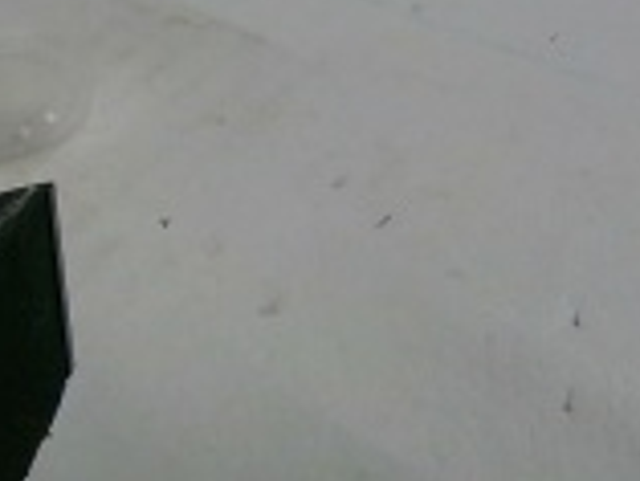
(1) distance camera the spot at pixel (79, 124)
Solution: about 20 centimeters
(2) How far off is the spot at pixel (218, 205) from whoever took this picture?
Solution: about 18 centimeters
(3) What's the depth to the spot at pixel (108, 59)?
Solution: about 22 centimeters
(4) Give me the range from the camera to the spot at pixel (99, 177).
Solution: about 19 centimeters
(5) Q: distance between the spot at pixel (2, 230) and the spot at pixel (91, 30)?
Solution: about 16 centimeters
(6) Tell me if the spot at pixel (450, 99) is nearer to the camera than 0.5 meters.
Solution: yes
